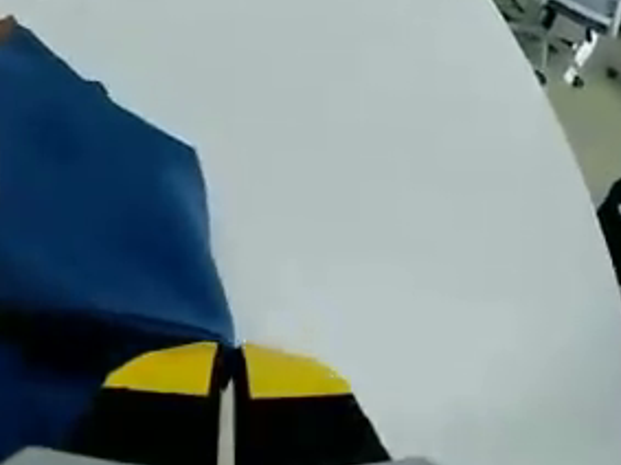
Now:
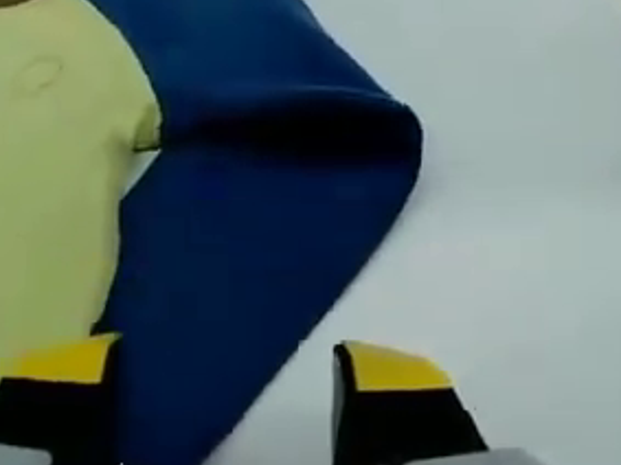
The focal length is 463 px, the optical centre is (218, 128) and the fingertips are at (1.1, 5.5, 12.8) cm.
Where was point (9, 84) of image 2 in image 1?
out of view
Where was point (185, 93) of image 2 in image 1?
[12, 258]
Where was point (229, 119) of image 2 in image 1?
[34, 312]
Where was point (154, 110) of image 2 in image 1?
out of view
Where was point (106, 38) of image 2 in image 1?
out of view
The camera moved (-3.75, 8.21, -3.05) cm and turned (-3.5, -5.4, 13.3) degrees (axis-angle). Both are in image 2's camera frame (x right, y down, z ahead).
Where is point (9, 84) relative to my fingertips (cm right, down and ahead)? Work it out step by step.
In image 1: out of view, so can't triangulate
Depth ≈ 26.1 cm
Right of the camera ≈ -12.7 cm
Down from the camera ≈ -2.7 cm
From the fingertips = (right, down, depth) - fingertips = (-12.7, -2.7, 26.1) - (1.1, 5.5, 12.8) = (-13.8, -8.2, 13.3) cm
If I closed now, would that point be between the fingertips? no
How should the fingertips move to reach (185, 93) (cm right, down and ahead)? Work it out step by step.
In image 1: (12, 258)
Lens distortion: too large to triangulate
Depth ≈ 22.6 cm
Right of the camera = (x - centre x) * depth / focal length = (185 - 218) * 22.6 / 463 = -1.6 cm
Down from the camera = (y - centre y) * depth / focal length = (93 - 128) * 22.6 / 463 = -1.7 cm
From the fingertips = (right, down, depth) - fingertips = (-1.6, -1.7, 22.6) - (1.1, 5.5, 12.8) = (-2.7, -7.2, 9.8) cm
If I closed now, would that point be between the fingertips? no
